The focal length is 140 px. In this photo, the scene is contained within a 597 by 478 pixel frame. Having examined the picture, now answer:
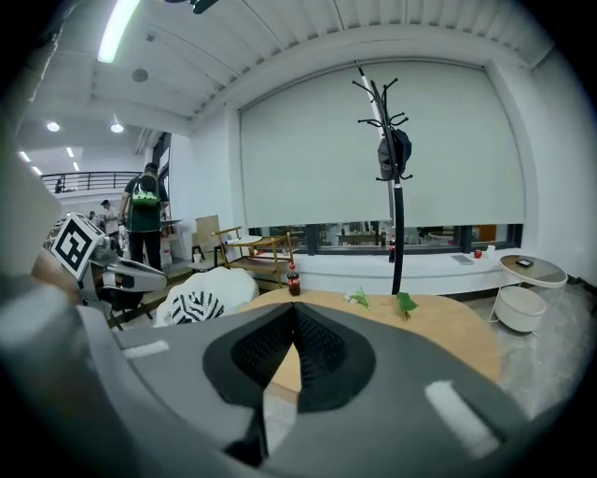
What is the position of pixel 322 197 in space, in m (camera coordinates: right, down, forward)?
(0.297, -0.339, 1.416)

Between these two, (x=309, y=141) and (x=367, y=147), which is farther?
(x=309, y=141)

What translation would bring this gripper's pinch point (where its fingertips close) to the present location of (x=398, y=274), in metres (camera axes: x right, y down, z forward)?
(0.658, 0.222, 0.627)

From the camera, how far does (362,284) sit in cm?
115.2

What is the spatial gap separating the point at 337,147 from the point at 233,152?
137.1 cm

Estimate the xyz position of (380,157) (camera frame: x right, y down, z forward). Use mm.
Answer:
(565, -476, 777)

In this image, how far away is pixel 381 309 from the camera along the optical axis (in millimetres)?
486

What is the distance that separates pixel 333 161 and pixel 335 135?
0.28 meters

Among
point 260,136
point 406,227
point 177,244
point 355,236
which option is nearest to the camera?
point 406,227

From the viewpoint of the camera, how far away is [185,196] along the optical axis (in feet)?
7.83

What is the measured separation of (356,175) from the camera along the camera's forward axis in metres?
1.23

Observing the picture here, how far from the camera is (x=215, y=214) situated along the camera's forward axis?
1.93m

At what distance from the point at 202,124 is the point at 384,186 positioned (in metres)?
2.94

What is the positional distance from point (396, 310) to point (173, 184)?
417.1 cm

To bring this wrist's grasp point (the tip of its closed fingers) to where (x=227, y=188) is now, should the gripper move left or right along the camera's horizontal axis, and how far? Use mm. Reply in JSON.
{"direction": "left", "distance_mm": 869}

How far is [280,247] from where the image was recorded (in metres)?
1.88

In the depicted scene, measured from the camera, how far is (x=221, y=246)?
51.64 inches

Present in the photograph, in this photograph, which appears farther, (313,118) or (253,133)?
(253,133)

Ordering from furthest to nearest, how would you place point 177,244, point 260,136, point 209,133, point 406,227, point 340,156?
point 177,244 > point 209,133 > point 260,136 > point 340,156 > point 406,227

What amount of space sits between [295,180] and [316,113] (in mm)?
803

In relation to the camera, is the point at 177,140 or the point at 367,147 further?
the point at 177,140

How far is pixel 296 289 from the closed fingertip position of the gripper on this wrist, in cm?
63.2

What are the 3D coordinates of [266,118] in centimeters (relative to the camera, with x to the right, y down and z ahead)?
(-35.6, -148.2, 156.3)

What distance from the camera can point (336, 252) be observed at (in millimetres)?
1530

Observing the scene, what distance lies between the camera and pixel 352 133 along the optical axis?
1.17 m

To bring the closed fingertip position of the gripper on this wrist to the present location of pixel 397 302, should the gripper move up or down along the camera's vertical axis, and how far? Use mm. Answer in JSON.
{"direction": "down", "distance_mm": 265}

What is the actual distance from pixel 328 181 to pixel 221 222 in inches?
60.08
